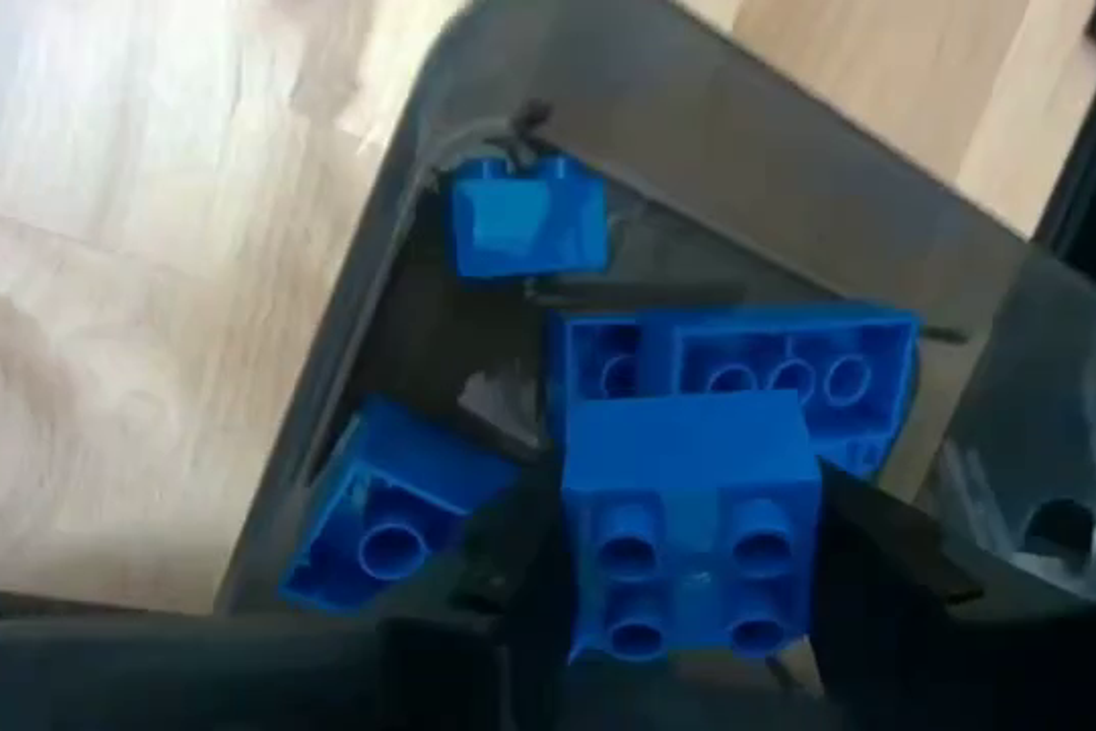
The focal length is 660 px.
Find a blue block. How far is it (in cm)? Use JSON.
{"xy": [691, 470], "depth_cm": 8.4}
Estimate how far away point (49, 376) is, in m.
0.140
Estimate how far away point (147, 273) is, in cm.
14.2
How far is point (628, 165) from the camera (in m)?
0.173
